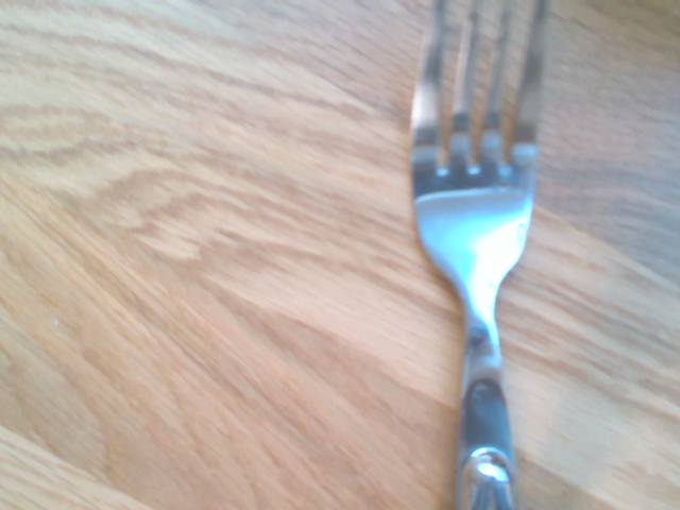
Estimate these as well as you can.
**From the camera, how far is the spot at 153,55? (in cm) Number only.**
12.7

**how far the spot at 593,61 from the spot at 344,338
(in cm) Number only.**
7.4

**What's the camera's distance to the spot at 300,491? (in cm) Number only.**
13.7

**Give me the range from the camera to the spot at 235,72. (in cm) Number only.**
12.8

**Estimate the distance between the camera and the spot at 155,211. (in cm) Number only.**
13.1

